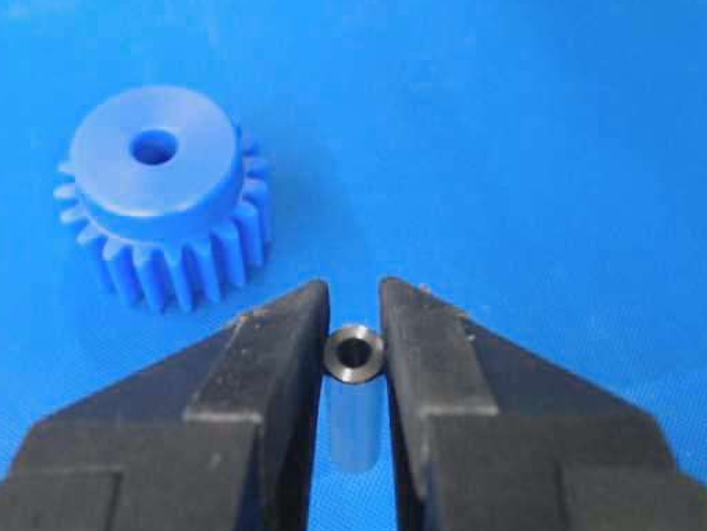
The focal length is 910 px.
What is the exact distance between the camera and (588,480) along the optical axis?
0.082 metres

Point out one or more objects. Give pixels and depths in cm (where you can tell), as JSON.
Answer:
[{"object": "gear", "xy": [162, 191], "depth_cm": 25.3}, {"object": "shaft", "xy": [356, 351]}]

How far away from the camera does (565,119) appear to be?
12.97 inches

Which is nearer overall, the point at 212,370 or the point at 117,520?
the point at 117,520

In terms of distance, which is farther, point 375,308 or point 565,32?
point 565,32

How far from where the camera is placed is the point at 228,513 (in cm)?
8.0

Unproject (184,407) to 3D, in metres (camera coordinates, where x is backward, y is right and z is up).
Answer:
(-0.099, -0.019, -0.016)

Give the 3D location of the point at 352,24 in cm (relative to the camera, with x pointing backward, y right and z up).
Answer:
(-35.7, 0.0, 9.5)

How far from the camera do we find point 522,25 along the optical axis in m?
0.357

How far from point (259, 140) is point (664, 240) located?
0.469 feet

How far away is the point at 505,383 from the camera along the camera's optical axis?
106 millimetres

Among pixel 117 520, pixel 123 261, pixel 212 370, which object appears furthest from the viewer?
pixel 123 261

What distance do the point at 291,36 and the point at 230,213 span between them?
0.114 m

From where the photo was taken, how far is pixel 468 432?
0.094 metres

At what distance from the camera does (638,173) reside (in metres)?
0.316

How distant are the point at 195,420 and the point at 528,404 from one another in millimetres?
36

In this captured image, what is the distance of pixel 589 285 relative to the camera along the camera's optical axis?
0.289m
